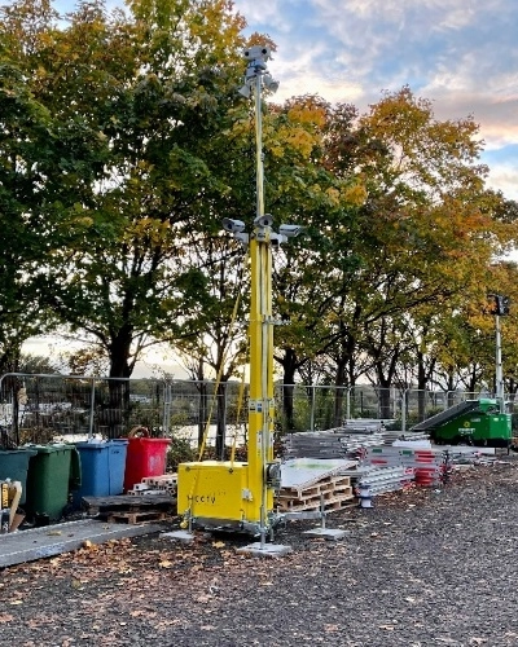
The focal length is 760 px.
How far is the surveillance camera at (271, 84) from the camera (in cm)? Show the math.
Endpoints: (262, 76), (277, 89)
True size ≈ 26.3 cm
Size in the image = √((277 - 262)² + (89 - 76)²) = 20 px
Distance = focal length · true size / size in the image = 760 · 26.3 / 20 = 999.4 cm
